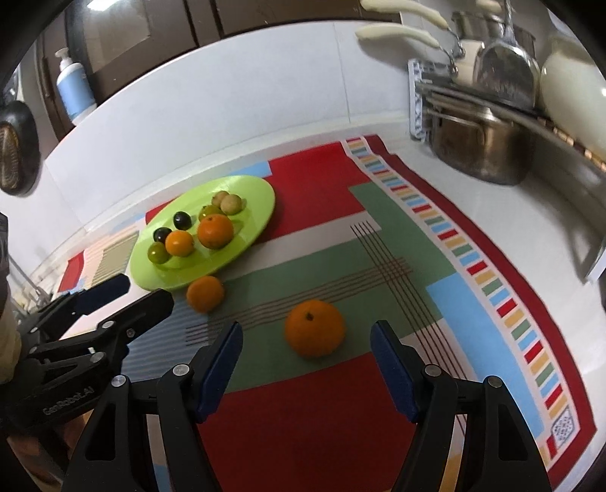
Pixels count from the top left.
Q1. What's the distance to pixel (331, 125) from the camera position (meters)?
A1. 0.353 m

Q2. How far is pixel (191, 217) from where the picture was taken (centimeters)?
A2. 31.3 cm

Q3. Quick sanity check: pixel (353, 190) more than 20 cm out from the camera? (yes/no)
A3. Yes

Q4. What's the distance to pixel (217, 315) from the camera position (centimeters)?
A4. 19.6 cm

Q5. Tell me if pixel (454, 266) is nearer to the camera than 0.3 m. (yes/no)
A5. Yes

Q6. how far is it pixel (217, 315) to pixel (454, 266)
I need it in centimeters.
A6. 22.0 cm

